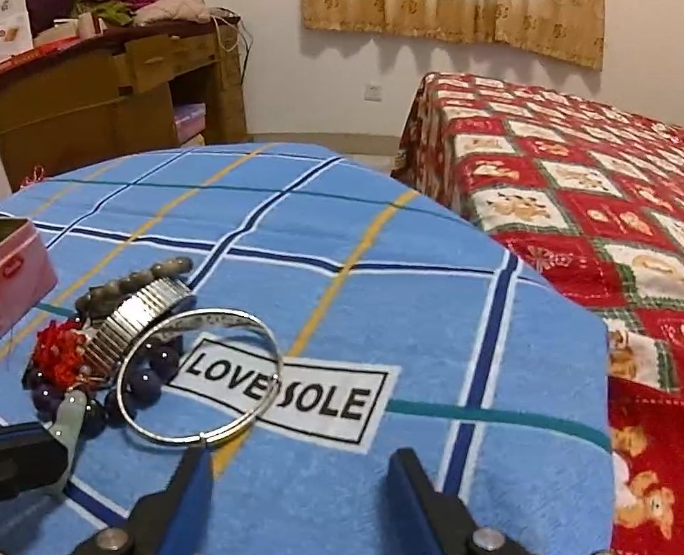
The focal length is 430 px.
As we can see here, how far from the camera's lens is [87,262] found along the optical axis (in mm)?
250

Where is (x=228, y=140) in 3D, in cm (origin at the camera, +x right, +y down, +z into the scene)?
(-52.9, -68.2, 194.2)

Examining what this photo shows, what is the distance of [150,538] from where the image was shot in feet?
0.22

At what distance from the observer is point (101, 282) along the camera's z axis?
0.23 meters

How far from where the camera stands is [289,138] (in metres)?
2.25

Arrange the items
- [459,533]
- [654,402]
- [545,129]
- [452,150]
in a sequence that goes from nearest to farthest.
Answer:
[459,533], [654,402], [452,150], [545,129]

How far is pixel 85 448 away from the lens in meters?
0.13

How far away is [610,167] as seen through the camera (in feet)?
1.47

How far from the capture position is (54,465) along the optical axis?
0.11 metres

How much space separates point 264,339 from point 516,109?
74.8 centimetres

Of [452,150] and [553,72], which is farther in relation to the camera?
[553,72]

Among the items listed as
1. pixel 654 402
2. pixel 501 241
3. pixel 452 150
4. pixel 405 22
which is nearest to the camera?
pixel 654 402

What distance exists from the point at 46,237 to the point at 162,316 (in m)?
0.20

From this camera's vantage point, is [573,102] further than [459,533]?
Yes

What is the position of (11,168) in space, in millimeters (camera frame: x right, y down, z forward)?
(-1144, -455, 1142)

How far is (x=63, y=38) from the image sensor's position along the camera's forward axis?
1.00 m

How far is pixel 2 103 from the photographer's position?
3.286 ft

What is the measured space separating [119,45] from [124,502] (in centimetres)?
126.1

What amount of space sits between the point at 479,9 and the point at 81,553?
7.272 ft

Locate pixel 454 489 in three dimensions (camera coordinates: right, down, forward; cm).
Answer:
(3.4, 5.9, 10.8)

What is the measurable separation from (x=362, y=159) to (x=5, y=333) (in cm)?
211.8

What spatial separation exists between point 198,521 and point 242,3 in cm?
231.4

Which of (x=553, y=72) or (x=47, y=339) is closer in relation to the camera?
(x=47, y=339)
